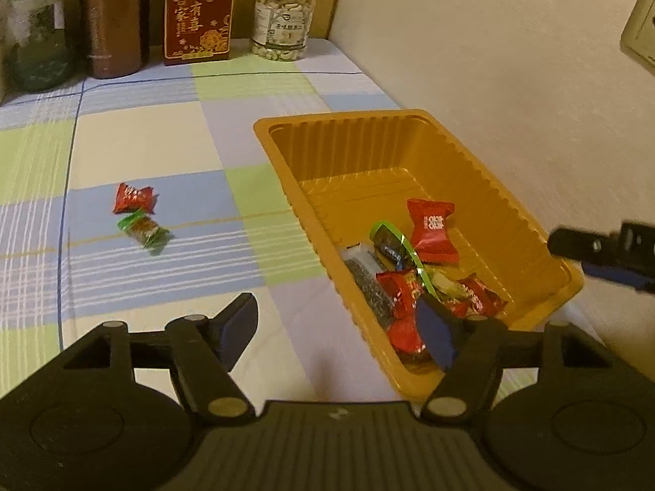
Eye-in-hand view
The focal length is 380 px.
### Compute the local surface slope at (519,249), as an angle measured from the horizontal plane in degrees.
77

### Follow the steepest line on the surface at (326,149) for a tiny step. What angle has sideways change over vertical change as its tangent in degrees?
15

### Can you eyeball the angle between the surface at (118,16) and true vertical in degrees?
3

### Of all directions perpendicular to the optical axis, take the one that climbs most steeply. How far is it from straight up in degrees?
49

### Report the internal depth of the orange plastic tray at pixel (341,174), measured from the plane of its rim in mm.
64

